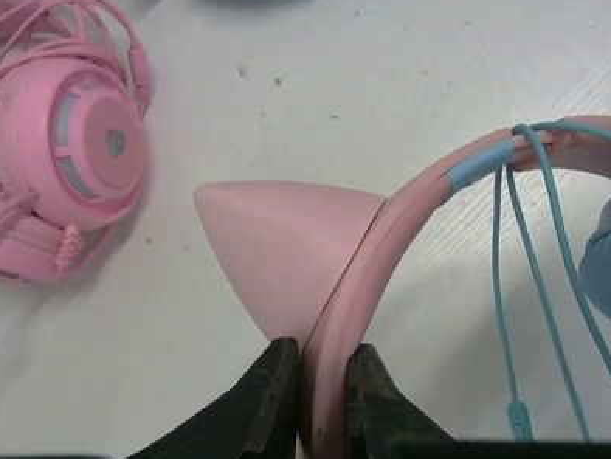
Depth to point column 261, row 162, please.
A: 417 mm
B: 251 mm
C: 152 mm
A
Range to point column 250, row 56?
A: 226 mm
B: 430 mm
B
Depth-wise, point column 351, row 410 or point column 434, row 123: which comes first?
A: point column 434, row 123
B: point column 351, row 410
B
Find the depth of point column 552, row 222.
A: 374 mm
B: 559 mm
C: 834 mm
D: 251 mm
A
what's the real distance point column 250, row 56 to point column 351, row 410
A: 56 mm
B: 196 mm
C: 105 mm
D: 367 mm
D
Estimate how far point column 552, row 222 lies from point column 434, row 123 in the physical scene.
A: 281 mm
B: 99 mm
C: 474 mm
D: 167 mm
B
